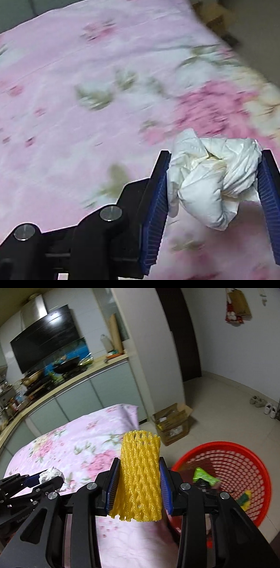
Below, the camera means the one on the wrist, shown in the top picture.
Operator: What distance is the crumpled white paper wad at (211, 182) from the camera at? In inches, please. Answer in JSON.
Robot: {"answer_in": 3.9}
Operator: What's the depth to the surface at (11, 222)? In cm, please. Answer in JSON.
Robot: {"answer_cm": 21.0}
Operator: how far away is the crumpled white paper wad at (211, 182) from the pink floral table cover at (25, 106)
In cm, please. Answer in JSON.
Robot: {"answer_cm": 22.8}
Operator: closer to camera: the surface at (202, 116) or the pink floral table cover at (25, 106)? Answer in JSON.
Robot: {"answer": "surface at (202, 116)"}
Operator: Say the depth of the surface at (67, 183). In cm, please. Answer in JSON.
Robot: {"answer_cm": 22.1}
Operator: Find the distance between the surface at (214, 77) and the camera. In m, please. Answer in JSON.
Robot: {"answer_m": 0.250}
